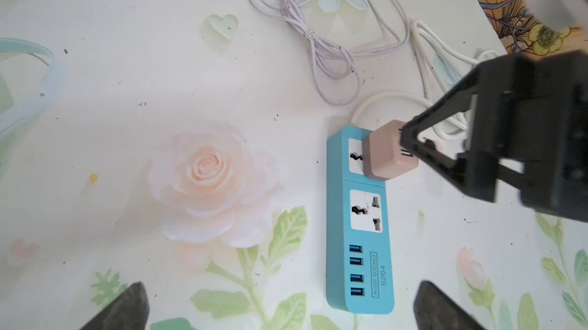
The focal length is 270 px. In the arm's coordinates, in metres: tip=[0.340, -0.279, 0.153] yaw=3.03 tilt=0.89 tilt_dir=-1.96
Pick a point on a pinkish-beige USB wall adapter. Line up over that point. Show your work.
Pinkish-beige USB wall adapter: pixel (389, 160)
Spot straight below the gripper: (228, 276)
Error right in the image: about 0.124 m
Error up in the image: about 0.086 m
Image right, in the arm's axes = (cos(yaw), sin(yaw)) = (cos(3.03), sin(3.03)) = (-0.994, 0.111)
Image up, in the arm's axes = (-sin(yaw), cos(yaw)) = (-0.111, -0.994)
Move = error right * image right + error up * image up = 0.124 * (-0.994, 0.111) + 0.086 * (-0.111, -0.994) = (-0.133, -0.072) m
Goal = tip + move = (0.340, -0.279) + (-0.133, -0.072) = (0.207, -0.351) m
Length of the move = sqrt((-0.133)^2 + (-0.072)^2) = 0.151 m
Already lined up (within 0.02 m)? 0.151 >= 0.02, so no
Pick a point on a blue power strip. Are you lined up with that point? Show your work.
Blue power strip: pixel (359, 273)
Spot straight below the gripper: (228, 276)
Error right in the image: about 0.107 m
Error up in the image: about 0.001 m
Image right, in the arm's axes = (cos(yaw), sin(yaw)) = (cos(3.03), sin(3.03)) = (-0.994, 0.111)
Image up, in the arm's axes = (-sin(yaw), cos(yaw)) = (-0.111, -0.994)
Move = error right * image right + error up * image up = 0.107 * (-0.994, 0.111) + 0.001 * (-0.111, -0.994) = (-0.106, 0.011) m
Goal = tip + move = (0.340, -0.279) + (-0.106, 0.011) = (0.234, -0.268) m
Length of the move = sqrt((-0.106)^2 + 0.011^2) = 0.107 m
Lined up (within 0.02 m)? 0.107 >= 0.02, so no
